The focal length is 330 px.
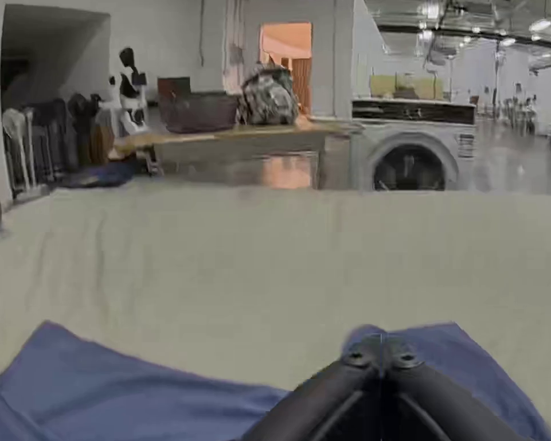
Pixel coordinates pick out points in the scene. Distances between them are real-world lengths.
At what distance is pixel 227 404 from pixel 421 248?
0.448 metres

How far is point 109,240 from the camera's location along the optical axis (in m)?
0.729

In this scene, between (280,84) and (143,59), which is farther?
(143,59)

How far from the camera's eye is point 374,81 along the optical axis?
23.015 feet

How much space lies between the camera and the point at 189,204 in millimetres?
945

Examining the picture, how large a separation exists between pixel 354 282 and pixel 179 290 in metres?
0.289

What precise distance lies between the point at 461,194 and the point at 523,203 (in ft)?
0.631

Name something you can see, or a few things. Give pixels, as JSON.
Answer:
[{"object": "blue cloth", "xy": [116, 398]}]

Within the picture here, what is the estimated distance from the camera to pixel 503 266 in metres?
0.471

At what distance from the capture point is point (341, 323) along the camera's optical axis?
16.84 inches

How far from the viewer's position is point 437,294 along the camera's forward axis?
17.41 inches

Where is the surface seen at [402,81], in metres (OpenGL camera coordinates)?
(2.835, 3.287, -6.718)

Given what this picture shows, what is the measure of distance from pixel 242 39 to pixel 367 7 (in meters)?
3.070

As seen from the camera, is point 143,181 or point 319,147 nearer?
point 143,181

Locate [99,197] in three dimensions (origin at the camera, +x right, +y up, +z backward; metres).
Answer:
(-0.611, 0.064, -1.042)

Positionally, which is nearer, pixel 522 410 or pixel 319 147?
pixel 522 410

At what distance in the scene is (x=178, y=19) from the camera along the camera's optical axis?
5517 millimetres

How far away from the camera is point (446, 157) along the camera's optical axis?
131.0 centimetres
